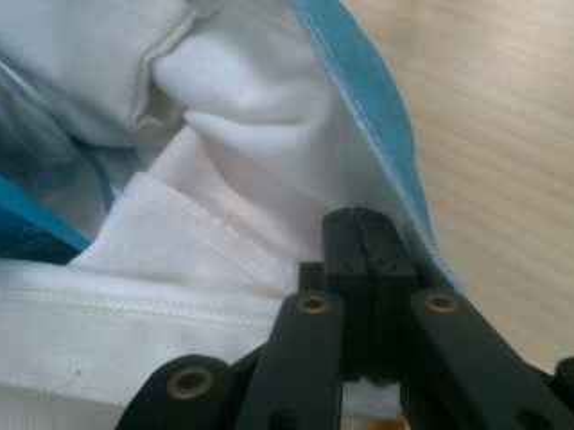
Q1. Camera distance of the surface at (445,129), in cm?
A1. 15.4 centimeters

Q2. Give me the range from the camera to the surface at (329,181). Use cm.
A2. 12.3 centimeters

Q3. Estimate the distance between the camera and the surface at (11,285). Use cm.
A3. 10.0 centimeters

Q4. Estimate how far from the lens the surface at (196,328) is. Use cm.
A4. 10.0 centimeters

Q5. How far away does the surface at (51,298) sit from the point where this was shot, in cm?
A5. 10.0 centimeters

